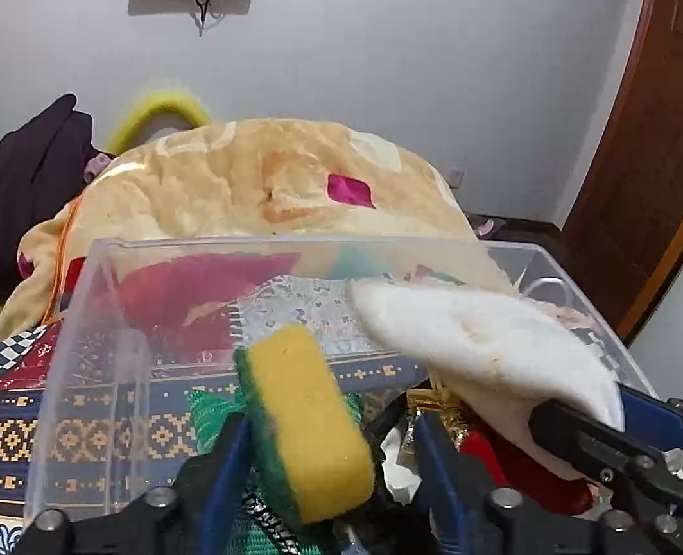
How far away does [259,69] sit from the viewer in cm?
125.8

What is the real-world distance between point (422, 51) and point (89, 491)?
5.470 ft

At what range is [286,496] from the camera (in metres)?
0.10

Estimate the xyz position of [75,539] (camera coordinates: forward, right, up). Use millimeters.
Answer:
(55, -57, -54)

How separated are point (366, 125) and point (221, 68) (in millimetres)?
614

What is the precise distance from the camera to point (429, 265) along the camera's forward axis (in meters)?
0.22

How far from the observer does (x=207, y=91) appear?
1.25 metres

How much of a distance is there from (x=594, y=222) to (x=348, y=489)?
7.753ft

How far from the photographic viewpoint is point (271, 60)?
125.1 centimetres

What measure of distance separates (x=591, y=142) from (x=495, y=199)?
2.439 ft

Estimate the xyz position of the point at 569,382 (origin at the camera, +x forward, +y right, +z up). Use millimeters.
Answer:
(120, 81, -35)

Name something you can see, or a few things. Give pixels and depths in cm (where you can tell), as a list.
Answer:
- clear plastic bin (77, 370)
- dark garment (26, 190): 50.8 cm
- wooden door (674, 120)
- folded orange blanket (264, 183): 64.3 cm

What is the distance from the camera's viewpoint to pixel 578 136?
1.87 metres

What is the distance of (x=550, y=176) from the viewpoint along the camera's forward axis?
199.5 cm

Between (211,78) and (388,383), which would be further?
(211,78)

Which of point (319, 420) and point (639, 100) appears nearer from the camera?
point (319, 420)

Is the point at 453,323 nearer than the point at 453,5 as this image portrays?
Yes

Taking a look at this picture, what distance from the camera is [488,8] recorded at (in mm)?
1304
